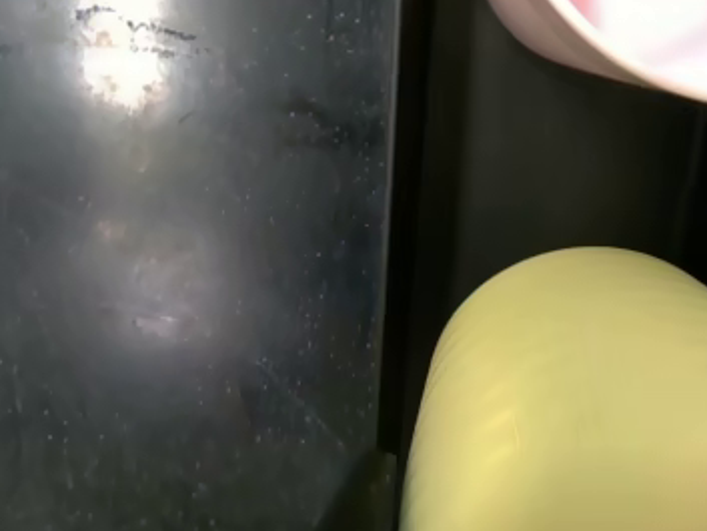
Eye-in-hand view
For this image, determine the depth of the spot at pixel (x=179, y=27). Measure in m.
0.16
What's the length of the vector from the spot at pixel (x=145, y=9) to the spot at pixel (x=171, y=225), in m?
0.05
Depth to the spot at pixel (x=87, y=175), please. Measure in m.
0.17
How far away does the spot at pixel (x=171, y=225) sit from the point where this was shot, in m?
0.17
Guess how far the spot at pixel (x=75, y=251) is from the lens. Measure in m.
0.17
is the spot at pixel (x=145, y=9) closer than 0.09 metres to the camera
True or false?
false
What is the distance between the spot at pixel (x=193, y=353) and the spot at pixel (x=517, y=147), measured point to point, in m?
0.10
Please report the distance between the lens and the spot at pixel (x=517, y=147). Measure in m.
0.17
